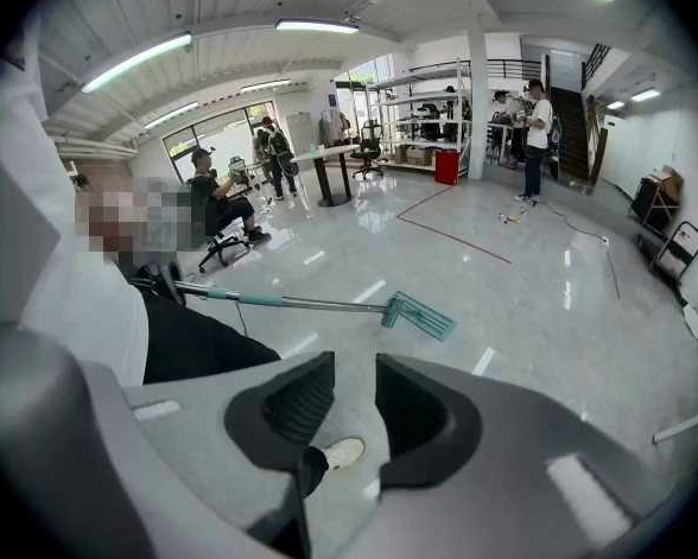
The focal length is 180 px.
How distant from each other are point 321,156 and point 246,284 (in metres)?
1.510

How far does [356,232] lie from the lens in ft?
5.554

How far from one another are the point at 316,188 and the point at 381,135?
1726 mm

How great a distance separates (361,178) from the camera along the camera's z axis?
299.8cm

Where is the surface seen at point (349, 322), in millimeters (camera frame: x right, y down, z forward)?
(3, 248, 1019)

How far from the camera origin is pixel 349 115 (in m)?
4.670

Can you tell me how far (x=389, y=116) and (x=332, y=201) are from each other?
9.110 feet

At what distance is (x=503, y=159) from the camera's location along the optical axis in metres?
2.017

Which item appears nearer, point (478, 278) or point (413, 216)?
point (478, 278)

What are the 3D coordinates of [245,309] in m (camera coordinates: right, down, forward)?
(-0.775, 0.226, 1.227)

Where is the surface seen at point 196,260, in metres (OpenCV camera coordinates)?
(-2.039, -0.235, 1.971)

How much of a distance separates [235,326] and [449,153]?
3.161 m

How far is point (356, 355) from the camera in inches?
34.30

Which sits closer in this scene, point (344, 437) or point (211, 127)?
point (344, 437)

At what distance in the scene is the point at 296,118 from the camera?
3.881m

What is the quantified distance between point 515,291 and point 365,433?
1.191 meters

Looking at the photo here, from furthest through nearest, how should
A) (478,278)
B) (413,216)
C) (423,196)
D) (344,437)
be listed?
(423,196), (413,216), (478,278), (344,437)

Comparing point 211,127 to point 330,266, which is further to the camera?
point 211,127

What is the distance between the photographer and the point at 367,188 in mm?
2572

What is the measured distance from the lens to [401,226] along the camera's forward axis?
1.638 metres

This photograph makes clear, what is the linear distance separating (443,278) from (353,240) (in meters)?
0.843

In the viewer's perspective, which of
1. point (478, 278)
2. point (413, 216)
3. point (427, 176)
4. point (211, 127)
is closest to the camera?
point (478, 278)

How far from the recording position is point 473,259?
1171mm
